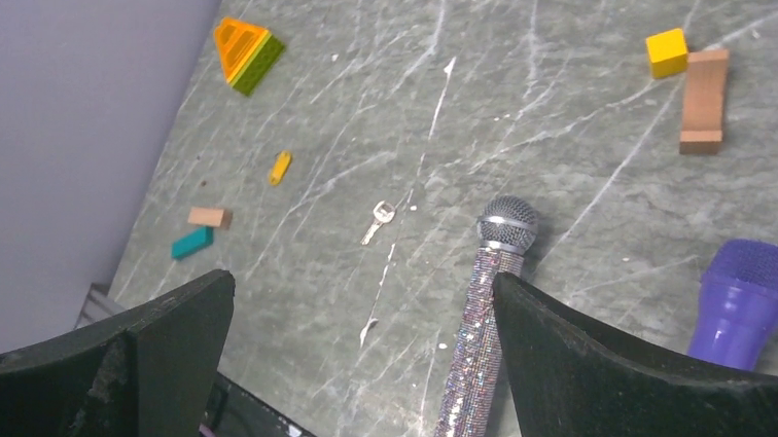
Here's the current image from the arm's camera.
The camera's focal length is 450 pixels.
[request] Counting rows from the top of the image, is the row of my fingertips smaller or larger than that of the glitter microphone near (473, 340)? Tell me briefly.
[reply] The row number is smaller for the fingertips.
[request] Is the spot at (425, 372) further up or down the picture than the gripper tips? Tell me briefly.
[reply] In the picture, the spot at (425, 372) appears further down.
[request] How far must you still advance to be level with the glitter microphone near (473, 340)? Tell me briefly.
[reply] Close to 7.9 cm.
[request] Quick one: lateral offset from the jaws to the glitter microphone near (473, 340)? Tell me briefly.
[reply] 8.3 cm to the right, approximately.
